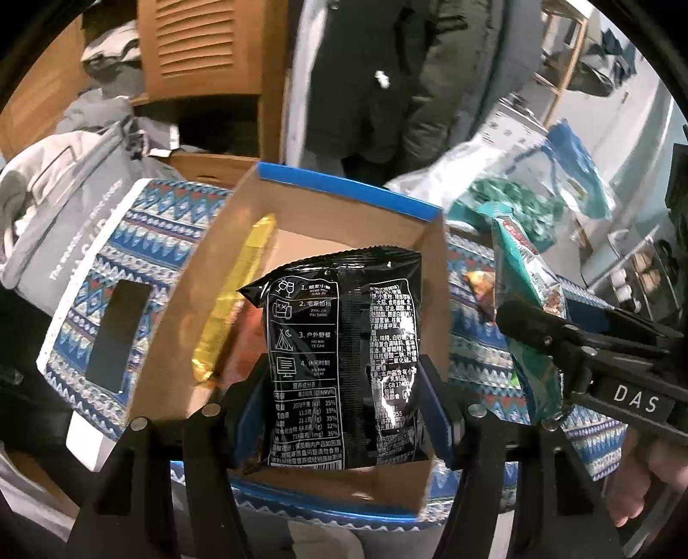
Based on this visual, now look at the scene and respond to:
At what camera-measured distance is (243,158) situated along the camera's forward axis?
66.1 centimetres

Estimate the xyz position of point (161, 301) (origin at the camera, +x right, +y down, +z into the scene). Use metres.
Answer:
(-0.242, 0.016, 0.291)

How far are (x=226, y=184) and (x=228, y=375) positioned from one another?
720 millimetres

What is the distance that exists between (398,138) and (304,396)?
1.788 feet

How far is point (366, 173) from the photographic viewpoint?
0.68 m

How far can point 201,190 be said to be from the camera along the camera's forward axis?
0.37 metres

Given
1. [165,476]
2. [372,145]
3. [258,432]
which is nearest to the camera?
[165,476]

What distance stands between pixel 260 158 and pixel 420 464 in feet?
2.53

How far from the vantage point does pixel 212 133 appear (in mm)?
750

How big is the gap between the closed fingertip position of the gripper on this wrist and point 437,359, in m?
0.11

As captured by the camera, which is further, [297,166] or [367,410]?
[297,166]

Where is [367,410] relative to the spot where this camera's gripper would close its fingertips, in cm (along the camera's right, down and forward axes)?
(1.0, 1.3, -3.4)

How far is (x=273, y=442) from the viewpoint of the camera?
8.6 centimetres

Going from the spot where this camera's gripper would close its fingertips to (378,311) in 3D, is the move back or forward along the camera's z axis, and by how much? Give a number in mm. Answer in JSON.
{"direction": "back", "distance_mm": 21}

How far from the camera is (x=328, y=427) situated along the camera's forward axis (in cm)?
9.2

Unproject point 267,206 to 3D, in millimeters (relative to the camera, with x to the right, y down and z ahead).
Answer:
(-99, -110, 327)

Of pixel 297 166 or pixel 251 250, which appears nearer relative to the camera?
pixel 251 250

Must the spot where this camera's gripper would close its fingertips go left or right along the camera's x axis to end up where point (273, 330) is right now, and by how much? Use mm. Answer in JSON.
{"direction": "left", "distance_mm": 26}

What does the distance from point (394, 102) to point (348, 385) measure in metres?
0.54

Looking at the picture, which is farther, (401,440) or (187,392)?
(187,392)

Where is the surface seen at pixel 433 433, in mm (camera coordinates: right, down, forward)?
(32, 51, 80)

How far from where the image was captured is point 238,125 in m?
0.75

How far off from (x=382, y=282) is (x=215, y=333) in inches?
7.78

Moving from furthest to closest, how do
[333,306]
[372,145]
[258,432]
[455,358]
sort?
[372,145] → [455,358] → [333,306] → [258,432]

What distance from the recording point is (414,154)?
0.48 metres

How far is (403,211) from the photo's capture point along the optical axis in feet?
0.94

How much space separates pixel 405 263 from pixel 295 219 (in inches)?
9.88
